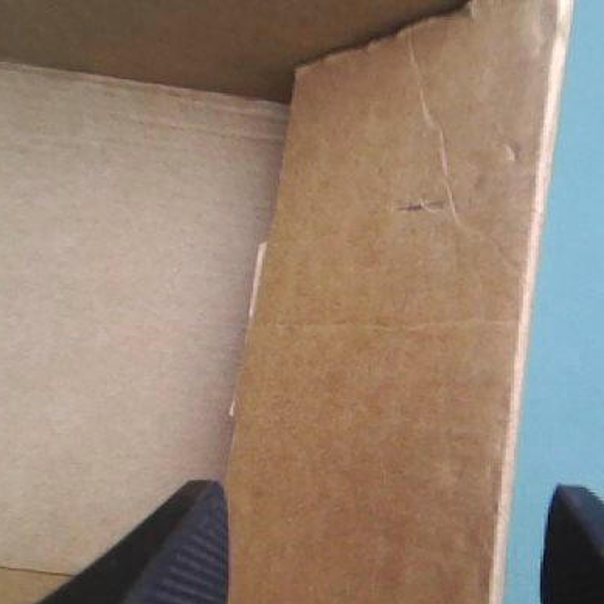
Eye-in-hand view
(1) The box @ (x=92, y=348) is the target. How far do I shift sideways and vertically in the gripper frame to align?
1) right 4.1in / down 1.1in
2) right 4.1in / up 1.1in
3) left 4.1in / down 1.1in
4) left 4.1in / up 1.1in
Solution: 3) left 4.1in / down 1.1in
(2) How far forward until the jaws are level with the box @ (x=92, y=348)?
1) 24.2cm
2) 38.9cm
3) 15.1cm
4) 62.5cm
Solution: 3) 15.1cm
